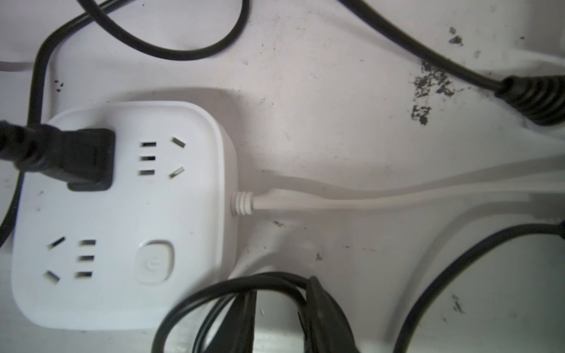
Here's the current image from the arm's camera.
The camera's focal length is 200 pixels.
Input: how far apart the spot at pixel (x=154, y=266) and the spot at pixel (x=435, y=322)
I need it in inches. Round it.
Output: A straight line from the spot at pixel (x=154, y=266) to the spot at pixel (x=435, y=322) would be 6 inches long.
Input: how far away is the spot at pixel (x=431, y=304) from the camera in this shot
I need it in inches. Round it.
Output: The distance from the camera to the spot at pixel (x=431, y=304) is 4 inches.
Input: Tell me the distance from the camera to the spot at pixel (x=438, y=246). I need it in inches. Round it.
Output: The picture puts the spot at pixel (x=438, y=246) at a depth of 4 inches.
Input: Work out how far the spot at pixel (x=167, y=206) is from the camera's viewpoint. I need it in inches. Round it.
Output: Measured from the camera, the spot at pixel (x=167, y=206) is 4 inches away.
